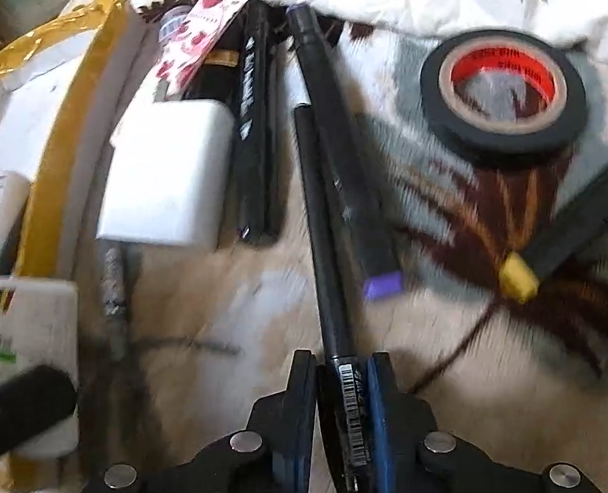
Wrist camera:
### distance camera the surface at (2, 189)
roughly 19.1 cm

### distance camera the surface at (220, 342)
roughly 14.2 cm

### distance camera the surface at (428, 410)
roughly 8.8 cm

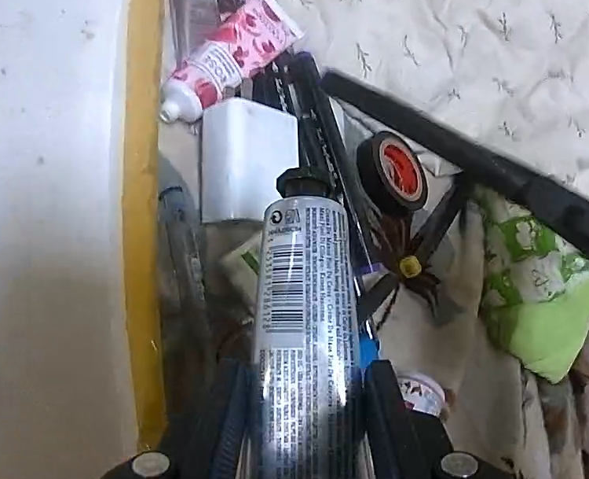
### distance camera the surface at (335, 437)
roughly 10.6 cm

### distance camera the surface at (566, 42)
roughly 34.4 cm

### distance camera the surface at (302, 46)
roughly 29.7 cm

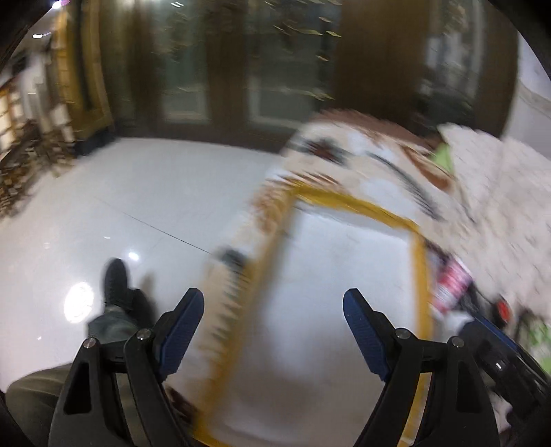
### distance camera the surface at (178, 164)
roughly 115.5 cm

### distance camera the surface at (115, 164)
roughly 121.8 cm

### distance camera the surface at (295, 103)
roughly 97.1 cm

